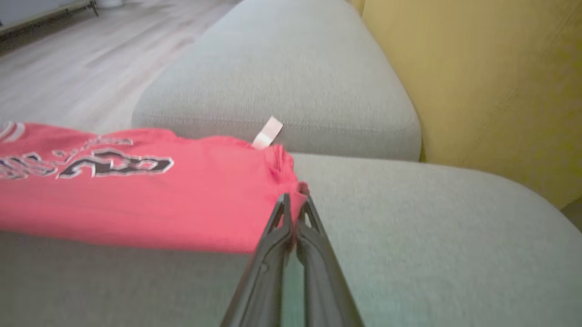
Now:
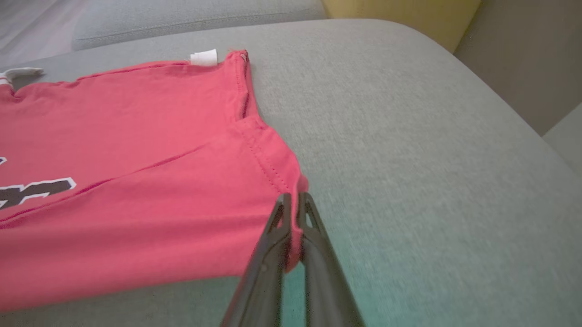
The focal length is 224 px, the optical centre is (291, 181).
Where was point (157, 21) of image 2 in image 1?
[229, 114]
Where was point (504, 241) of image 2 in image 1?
out of view
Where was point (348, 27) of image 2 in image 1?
[480, 211]
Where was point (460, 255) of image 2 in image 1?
out of view
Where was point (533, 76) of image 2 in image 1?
out of view
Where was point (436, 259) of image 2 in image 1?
out of view
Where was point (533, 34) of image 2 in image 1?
out of view
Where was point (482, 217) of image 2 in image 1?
out of view
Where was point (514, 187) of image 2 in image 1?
out of view
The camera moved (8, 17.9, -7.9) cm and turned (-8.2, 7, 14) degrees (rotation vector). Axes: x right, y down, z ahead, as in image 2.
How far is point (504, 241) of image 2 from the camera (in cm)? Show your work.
In image 1: out of view, so can't triangulate
Depth by eye ≈ 14.2 cm
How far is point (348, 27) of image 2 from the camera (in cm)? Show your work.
In image 1: (480, 211)
Lens distortion: small
Corrected for the turn = (480, 211) rotated by (8.2, -7, -14) degrees = (436, 138)
Disparity in y = 138 - 27 = 111 px
Pixels from centre = 138 - 181 = -43 px
Depth = (focal length · move down - pixels from centre · move ahead) / disparity = (224 · 17.9 - (-43) · (-7.9)) / 111 = (4009.6 - 339.7) / 111 = 3669.9 / 111 = 33.1 cm
